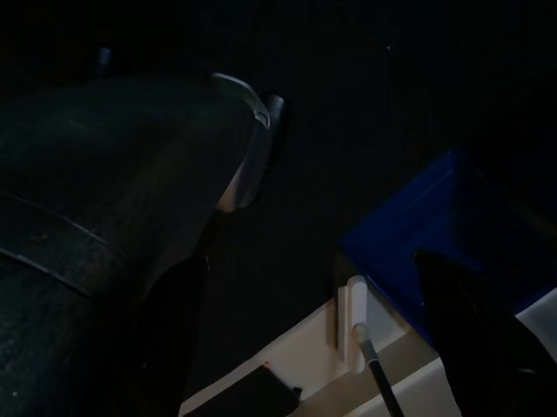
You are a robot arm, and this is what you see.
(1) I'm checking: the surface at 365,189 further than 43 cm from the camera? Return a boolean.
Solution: true
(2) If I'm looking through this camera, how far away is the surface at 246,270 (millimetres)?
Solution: 772 mm
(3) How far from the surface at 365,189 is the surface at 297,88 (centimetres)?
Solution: 23.5 cm
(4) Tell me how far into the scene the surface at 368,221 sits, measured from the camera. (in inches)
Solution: 28.2 in
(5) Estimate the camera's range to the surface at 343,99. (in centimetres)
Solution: 63.3 cm
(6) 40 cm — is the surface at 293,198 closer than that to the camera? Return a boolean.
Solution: false
